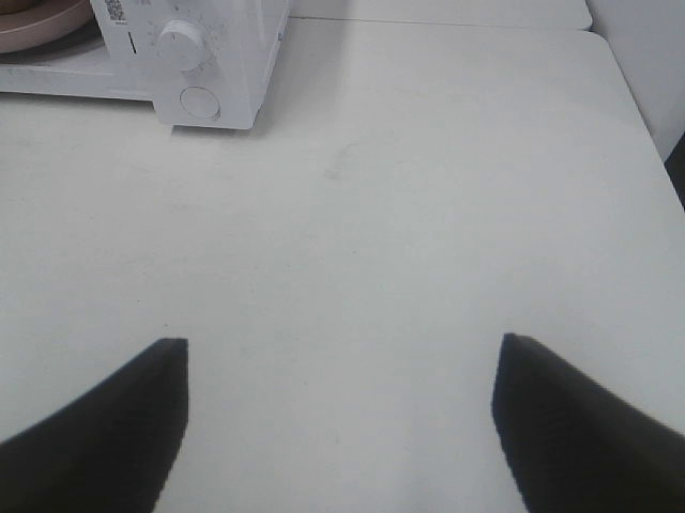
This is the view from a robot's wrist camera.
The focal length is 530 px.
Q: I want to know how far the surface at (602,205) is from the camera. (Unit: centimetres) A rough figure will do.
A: Maybe 48 centimetres.
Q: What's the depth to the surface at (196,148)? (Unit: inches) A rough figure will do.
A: 21 inches, roughly.
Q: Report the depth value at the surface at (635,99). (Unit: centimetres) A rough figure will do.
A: Its depth is about 59 centimetres.
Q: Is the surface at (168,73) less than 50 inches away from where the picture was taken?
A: Yes
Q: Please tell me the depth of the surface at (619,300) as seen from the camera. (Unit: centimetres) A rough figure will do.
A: That's 42 centimetres.
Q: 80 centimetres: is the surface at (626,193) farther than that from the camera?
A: No
